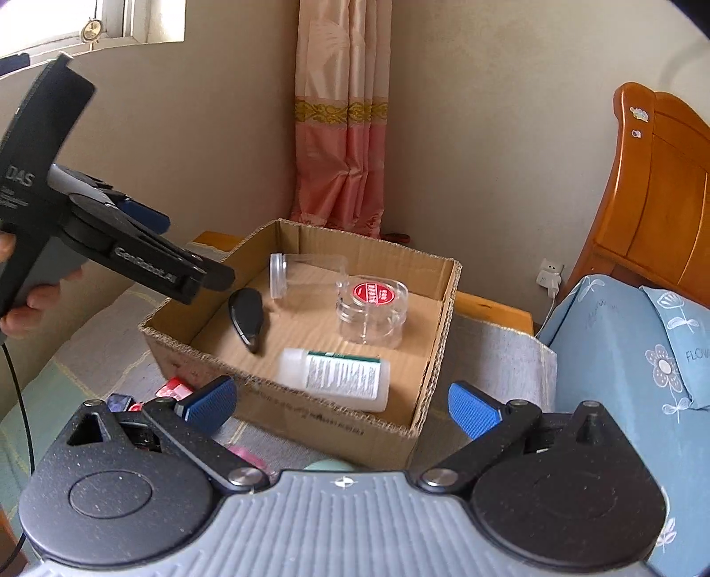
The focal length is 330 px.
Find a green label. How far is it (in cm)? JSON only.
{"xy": [337, 377], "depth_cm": 23.4}
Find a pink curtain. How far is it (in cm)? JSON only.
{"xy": [342, 169], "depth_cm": 79.3}
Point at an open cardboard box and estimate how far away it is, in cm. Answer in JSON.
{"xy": [444, 320], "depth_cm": 29.8}
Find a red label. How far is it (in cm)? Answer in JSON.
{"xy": [372, 294], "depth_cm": 34.6}
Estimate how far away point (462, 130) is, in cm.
88.6
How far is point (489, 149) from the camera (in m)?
0.887
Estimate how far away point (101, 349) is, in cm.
31.9
